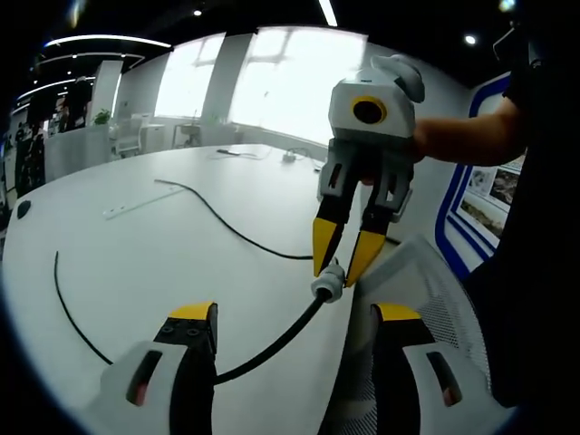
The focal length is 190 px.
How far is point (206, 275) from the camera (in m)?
0.30
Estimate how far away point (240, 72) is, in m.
2.34
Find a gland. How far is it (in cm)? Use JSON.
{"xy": [326, 284], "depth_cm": 13.0}
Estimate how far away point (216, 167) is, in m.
0.89
